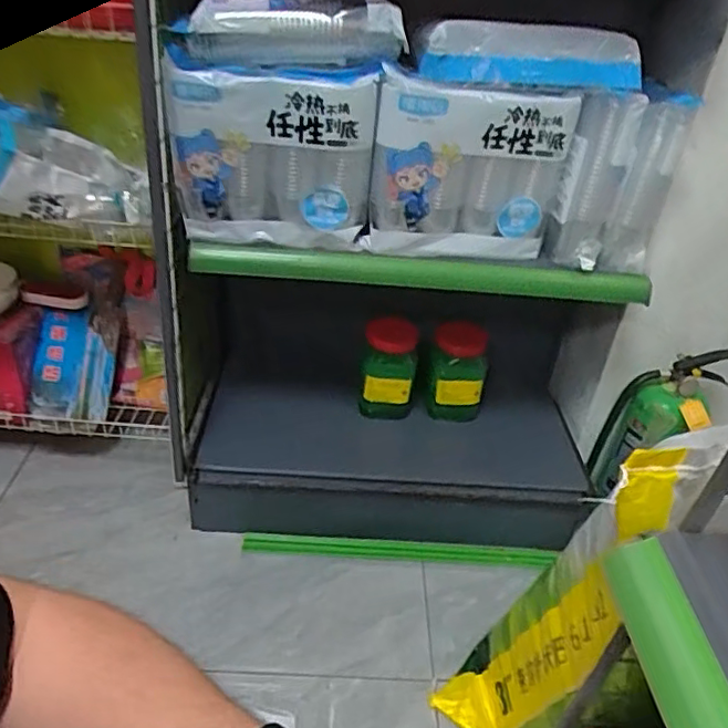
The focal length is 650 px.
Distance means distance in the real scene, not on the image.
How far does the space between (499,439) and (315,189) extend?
60.8cm

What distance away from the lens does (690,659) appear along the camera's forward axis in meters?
0.375

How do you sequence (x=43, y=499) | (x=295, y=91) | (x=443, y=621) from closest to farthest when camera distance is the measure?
(x=295, y=91), (x=443, y=621), (x=43, y=499)

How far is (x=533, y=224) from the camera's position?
91.8 cm

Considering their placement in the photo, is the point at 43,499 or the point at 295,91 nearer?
the point at 295,91

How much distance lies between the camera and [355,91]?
0.782 m

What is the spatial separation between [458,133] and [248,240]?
31.3cm

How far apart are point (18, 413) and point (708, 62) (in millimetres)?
1210

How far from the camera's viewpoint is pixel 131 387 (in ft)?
4.027

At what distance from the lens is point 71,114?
39.18 inches

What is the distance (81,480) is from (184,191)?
2.050 ft

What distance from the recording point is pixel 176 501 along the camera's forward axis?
1133mm

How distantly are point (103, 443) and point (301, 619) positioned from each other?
50.4 cm

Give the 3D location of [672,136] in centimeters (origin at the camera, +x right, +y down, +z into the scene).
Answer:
(40.7, -30.1, 85.7)

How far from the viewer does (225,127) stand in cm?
78.9

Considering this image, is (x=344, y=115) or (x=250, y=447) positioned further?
(x=250, y=447)

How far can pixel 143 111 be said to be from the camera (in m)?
0.817

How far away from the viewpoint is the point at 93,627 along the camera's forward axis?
347mm

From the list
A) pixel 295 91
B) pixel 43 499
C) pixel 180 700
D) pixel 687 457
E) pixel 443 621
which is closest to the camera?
pixel 180 700

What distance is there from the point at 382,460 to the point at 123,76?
2.484 ft

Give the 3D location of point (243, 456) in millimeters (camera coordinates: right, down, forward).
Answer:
(-226, 174, 1217)

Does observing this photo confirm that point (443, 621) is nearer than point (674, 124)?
No

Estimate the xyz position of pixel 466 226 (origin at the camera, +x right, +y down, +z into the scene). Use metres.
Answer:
(0.150, -0.202, 0.952)
